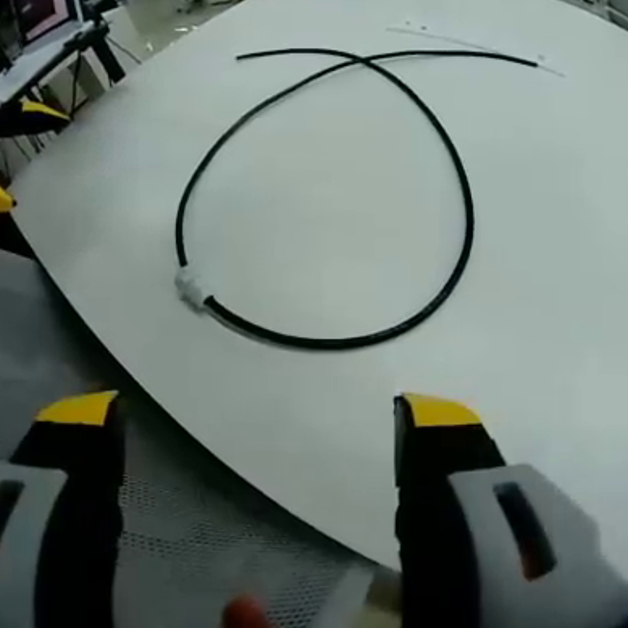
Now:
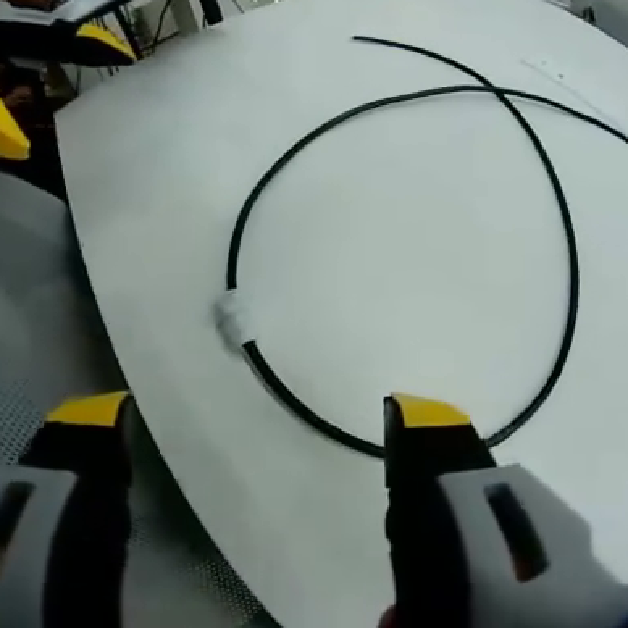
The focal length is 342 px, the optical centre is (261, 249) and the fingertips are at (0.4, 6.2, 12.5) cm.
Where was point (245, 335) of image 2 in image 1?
[204, 293]
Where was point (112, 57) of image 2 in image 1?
[51, 124]
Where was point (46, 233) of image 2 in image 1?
[26, 289]
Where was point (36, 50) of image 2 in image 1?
out of view
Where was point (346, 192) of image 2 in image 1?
[257, 174]
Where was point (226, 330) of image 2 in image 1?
[188, 295]
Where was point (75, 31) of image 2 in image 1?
[20, 108]
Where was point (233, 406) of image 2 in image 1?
[210, 350]
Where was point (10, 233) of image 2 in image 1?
out of view
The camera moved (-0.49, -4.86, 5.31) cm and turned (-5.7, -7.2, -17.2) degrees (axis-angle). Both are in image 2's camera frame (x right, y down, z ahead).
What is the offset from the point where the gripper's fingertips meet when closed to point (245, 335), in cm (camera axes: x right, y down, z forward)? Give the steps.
Match in image 1: (204, 293)
Lens distortion: small
Without the rotation = (204, 293) rotated by (5.7, 7.2, 17.2) degrees = (242, 247)
Parallax in y = 247 − 335 = -88 px
Pixels from centre = 247 − 249 = -2 px
Depth = (focal length × move down − pixels from centre × move ahead) ÷ parallax = (342 × (-4.86) − (-2) × 5.31) ÷ (-88) = (-1662.12 − (-10.62)) ÷ (-88) = -1651.5 ÷ (-88) = 18.8 cm
Right of the camera ≈ -0.9 cm
Down from the camera ≈ 4.9 cm
Offset = (right, down, depth) − fingertips = (-0.9, 4.9, 18.8) − (0.4, 6.2, 12.5) = (-1.3, -1.3, 6.3) cm
Would closing now pinch that exact spot? no
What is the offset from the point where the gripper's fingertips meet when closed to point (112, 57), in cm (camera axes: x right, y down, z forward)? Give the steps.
Match in image 1: (51, 124)
Lens distortion: too large to triangulate
Estimated depth ≈ 19.4 cm
Right of the camera ≈ -10.4 cm
Down from the camera ≈ -13.4 cm
Offset = (right, down, depth) − fingertips = (-10.4, -13.4, 19.4) − (0.4, 6.2, 12.5) = (-10.8, -19.6, 6.9) cm
Would closing now pinch that exact spot? no
